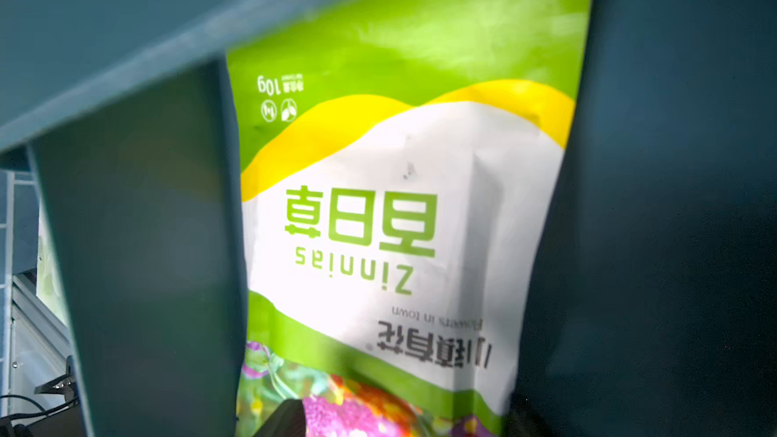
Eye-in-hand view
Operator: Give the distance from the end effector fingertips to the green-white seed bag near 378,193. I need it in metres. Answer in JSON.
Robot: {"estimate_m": 0.063}
